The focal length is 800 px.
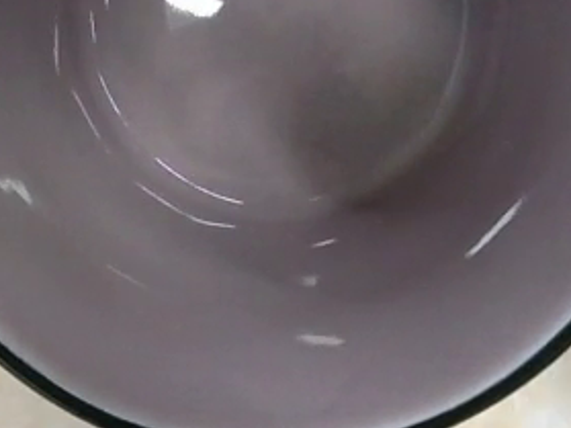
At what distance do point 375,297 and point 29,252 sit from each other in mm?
45

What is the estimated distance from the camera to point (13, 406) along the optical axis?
0.30 metres

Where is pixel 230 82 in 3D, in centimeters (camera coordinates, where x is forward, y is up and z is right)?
(12.8, 2.0, -0.9)

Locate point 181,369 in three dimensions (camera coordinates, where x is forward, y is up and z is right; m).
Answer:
(0.098, -0.019, -0.013)

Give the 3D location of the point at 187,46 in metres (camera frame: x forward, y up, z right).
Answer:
(0.127, 0.026, -0.015)

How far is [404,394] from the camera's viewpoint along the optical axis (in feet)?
0.29

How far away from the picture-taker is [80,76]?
0.406ft

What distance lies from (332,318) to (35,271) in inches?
1.52

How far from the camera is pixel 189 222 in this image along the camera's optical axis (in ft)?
0.41

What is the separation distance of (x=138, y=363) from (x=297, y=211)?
0.134ft

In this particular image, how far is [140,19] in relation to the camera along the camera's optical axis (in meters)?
0.13

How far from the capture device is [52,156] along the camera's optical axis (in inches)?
4.50

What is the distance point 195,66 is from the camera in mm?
128

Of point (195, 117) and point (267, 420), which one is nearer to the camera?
point (267, 420)

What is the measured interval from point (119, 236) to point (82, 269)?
0.01 metres

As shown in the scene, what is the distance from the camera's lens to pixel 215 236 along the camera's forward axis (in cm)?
12.3

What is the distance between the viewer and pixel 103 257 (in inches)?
4.38
